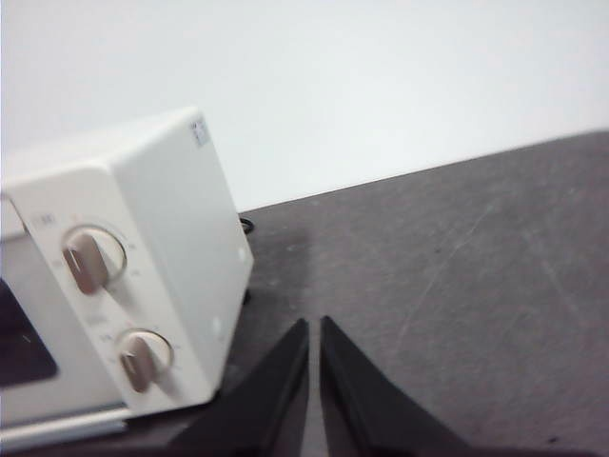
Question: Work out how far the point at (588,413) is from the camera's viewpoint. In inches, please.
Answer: 10.1

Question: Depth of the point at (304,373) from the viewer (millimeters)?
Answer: 105

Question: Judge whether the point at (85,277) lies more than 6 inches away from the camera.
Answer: Yes

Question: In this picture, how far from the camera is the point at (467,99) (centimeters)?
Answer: 68.0

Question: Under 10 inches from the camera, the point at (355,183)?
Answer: No

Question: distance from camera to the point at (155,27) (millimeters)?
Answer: 630

